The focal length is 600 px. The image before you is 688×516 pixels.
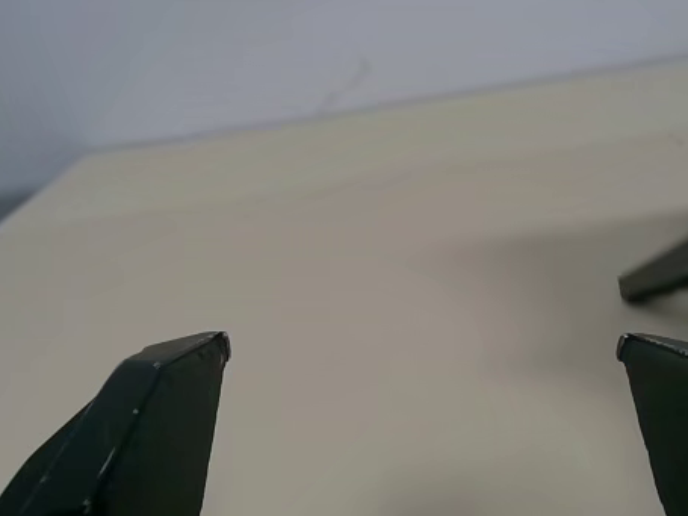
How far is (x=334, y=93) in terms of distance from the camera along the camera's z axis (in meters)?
0.66

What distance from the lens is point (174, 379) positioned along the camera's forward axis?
7.8cm

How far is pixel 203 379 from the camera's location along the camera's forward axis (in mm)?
90

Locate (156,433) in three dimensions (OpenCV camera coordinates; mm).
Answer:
(-22, 21, 71)

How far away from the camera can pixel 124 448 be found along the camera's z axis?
6.4 centimetres

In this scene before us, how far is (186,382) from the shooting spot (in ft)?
0.27

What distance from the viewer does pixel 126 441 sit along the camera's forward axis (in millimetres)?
65

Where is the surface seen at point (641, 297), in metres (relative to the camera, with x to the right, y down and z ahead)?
(0.127, 0.017, 0.245)

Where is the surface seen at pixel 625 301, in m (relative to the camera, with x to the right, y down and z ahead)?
(0.122, 0.019, 0.251)

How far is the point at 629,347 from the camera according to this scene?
0.324 ft

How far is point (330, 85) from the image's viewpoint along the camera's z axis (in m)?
0.66

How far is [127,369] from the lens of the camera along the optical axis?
2.97 inches

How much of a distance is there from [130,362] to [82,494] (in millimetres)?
21
